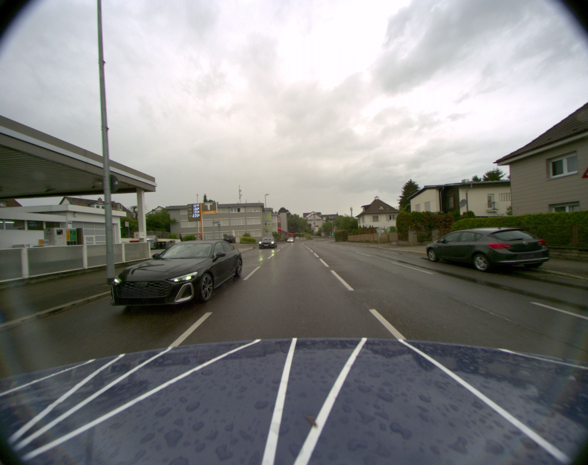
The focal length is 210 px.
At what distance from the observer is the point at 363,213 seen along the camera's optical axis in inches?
1897

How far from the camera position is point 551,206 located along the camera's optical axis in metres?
13.0

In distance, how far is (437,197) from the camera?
93.7 ft

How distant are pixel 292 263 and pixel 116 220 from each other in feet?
70.2

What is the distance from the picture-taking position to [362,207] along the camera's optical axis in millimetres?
52436

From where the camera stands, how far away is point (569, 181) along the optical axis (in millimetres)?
11954

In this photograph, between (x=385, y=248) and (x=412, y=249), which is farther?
(x=385, y=248)

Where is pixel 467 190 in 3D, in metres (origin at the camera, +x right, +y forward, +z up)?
(21.72, 26.01, 5.54)

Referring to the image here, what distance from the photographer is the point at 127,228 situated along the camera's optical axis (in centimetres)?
3807

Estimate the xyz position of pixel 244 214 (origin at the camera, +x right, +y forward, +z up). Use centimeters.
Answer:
(-1304, 5326, 531)

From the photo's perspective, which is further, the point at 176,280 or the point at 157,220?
the point at 157,220

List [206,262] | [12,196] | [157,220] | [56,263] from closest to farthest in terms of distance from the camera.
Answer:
[206,262], [56,263], [12,196], [157,220]

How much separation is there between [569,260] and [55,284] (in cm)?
1857

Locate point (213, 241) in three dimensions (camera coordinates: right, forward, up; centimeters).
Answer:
(-1707, 4291, -138)

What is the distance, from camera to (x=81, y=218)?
18031 mm

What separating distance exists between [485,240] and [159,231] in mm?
50504

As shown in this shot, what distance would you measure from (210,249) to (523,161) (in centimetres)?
2082

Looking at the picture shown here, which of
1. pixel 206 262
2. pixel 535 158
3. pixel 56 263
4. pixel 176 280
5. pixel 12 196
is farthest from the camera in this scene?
pixel 535 158

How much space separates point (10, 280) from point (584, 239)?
64.3ft

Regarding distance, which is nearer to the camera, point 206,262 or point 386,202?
point 206,262

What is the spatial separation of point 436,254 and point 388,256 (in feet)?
12.3

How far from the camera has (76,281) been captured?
7804 mm

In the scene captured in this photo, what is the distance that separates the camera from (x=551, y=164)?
12.9 metres
